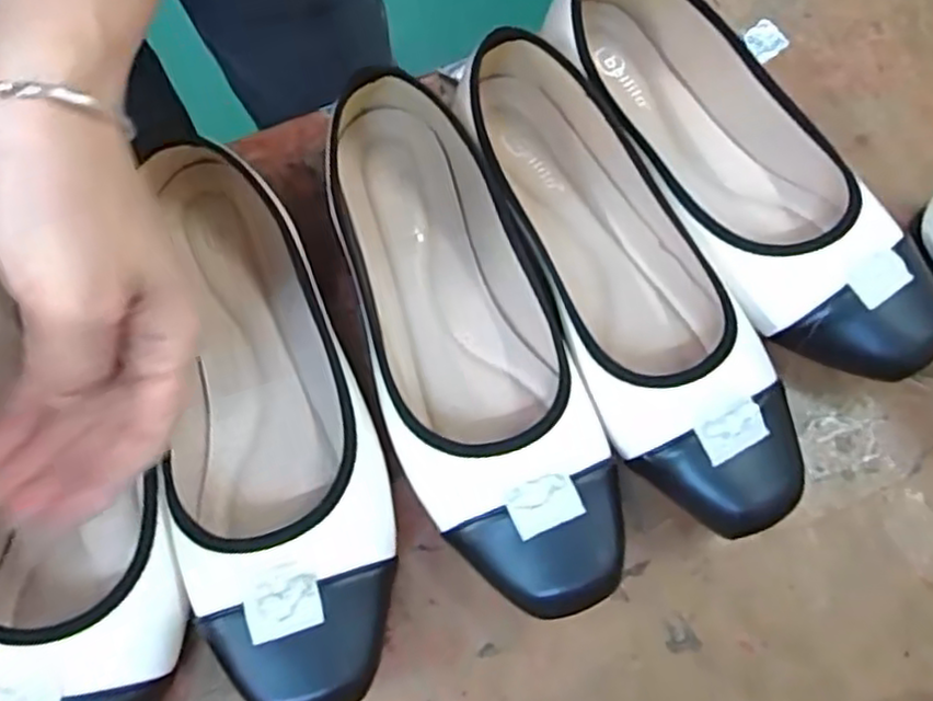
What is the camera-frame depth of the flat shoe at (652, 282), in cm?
34.0
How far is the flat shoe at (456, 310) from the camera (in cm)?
33.4
